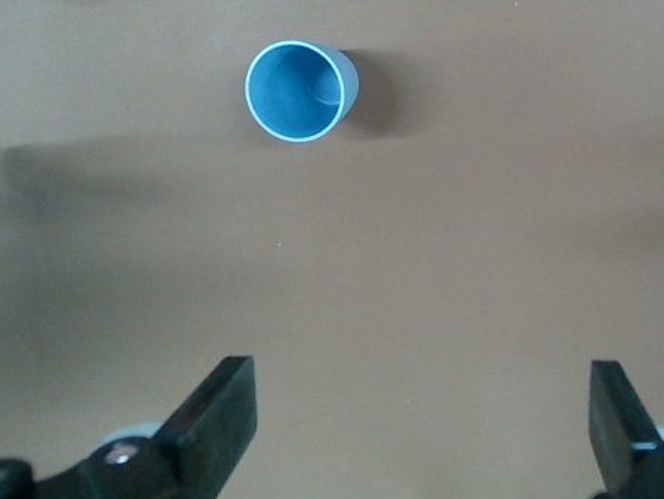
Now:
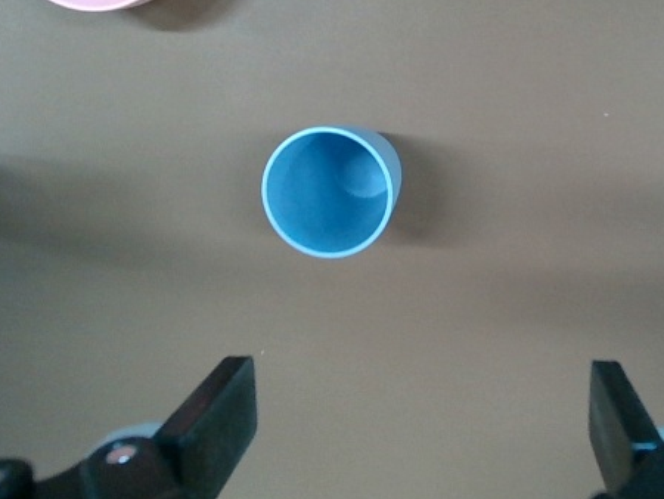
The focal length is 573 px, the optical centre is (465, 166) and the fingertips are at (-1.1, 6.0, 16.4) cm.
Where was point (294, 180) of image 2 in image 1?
[273, 87]
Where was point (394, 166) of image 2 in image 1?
[347, 68]
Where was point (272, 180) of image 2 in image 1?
[252, 87]
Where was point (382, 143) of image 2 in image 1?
[339, 55]
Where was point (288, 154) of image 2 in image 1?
[262, 67]
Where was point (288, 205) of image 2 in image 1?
[269, 106]
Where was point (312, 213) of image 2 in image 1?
[290, 114]
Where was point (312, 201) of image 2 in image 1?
[289, 106]
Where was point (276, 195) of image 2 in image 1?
[258, 98]
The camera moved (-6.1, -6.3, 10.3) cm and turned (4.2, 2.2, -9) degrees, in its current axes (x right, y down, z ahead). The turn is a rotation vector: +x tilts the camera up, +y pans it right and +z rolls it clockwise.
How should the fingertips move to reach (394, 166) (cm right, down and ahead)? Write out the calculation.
Match in image 1: (347, 68)
Lens distortion: small
Corrected for the turn = (347, 68) rotated by (-4.2, -2.2, 9) degrees = (339, 91)
Parallax in y = 91 - 166 = -75 px
Pixels from centre = 91 - 166 = -75 px
Depth = (focal length * move down - pixels from centre * move ahead) / parallax = (573 * (-6.3) - (-75) * 10.3) / (-75) = (-3609.9 - (-772.5)) / (-75) = -2837.4 / (-75) = 37.8 cm
Right of the camera = (x - centre x) * depth / focal length = (394 - 465) * 37.8 / 573 = -4.7 cm
Down from the camera = (y - centre y) * depth / focal length = (166 - 166) * 37.8 / 573 = 0.0 cm
From the fingertips = (right, down, depth) - fingertips = (-4.7, 0.0, 37.8) - (-1.1, 6.0, 16.4) = (-3.6, -6.0, 21.4) cm
Between the fingers? no
